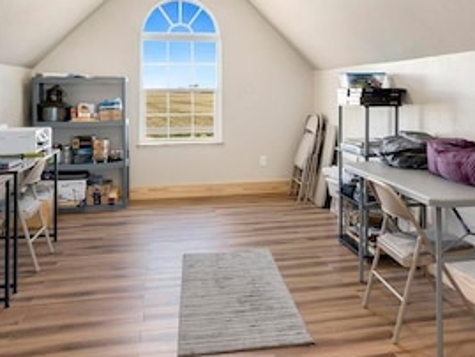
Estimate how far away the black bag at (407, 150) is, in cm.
361.9
